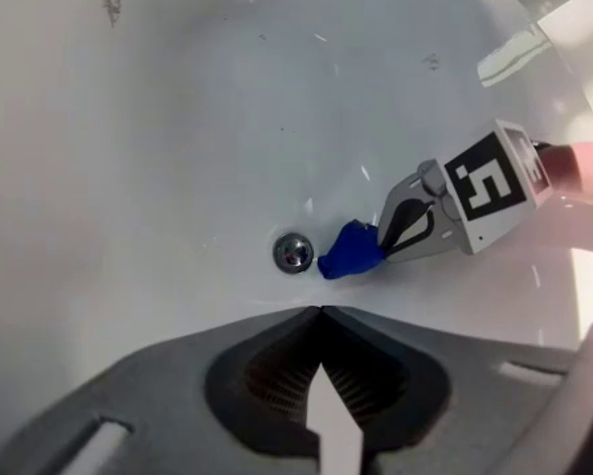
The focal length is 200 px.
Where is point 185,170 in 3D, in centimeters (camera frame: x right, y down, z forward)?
(-17.8, -10.2, 29.0)

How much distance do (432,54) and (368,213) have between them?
348 millimetres

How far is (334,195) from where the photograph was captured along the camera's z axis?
1.183 ft

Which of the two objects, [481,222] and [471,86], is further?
[471,86]

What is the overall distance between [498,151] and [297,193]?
0.29 metres

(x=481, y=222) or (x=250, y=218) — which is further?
(x=250, y=218)

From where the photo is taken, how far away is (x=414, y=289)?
305 mm

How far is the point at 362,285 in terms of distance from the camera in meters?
0.34

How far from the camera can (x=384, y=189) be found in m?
0.35

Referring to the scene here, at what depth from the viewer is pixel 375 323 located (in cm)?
8.1

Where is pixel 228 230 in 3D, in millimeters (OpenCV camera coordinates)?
(-104, -9, 303)

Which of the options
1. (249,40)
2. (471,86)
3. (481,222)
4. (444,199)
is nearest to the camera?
(481,222)

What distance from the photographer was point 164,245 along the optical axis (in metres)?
0.27

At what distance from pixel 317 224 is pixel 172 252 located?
23.2 cm

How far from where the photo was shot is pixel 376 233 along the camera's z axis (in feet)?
0.84

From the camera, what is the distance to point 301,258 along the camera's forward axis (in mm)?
332

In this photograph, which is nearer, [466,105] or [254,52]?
[466,105]

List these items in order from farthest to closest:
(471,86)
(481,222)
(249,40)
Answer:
(249,40) → (471,86) → (481,222)

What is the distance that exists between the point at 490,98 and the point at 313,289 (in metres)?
0.44

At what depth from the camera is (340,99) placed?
395mm

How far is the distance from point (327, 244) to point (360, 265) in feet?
0.30

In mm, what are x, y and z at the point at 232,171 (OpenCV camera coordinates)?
(-107, -107, 314)

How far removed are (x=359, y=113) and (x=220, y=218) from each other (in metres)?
0.36
